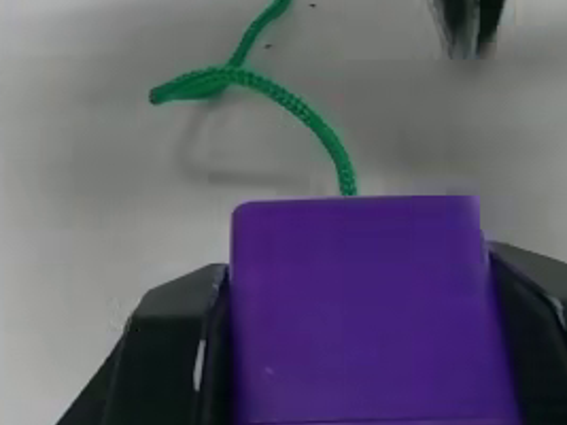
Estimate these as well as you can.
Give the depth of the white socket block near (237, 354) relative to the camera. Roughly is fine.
not in frame
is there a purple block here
yep
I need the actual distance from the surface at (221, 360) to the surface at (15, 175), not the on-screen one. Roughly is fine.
about 7 centimeters
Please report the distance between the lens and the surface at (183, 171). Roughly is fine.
about 13 centimeters
